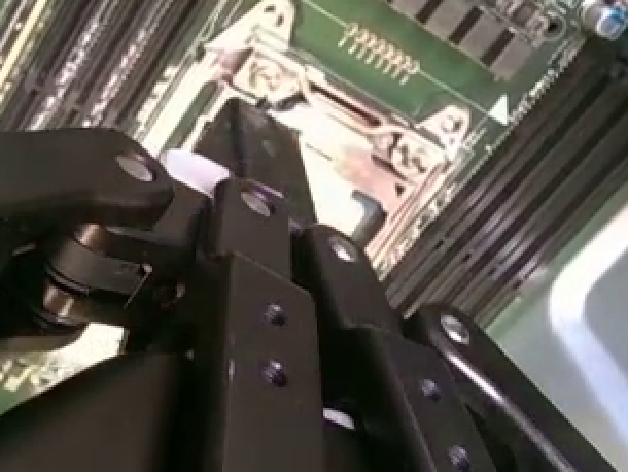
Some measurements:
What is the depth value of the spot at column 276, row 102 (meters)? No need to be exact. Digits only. 0.19
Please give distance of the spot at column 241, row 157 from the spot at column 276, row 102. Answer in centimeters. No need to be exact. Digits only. 6
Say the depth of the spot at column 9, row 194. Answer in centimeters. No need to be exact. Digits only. 9
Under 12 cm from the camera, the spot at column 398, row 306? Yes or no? no
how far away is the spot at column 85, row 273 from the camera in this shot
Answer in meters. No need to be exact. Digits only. 0.10
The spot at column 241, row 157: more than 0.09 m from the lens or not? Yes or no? yes
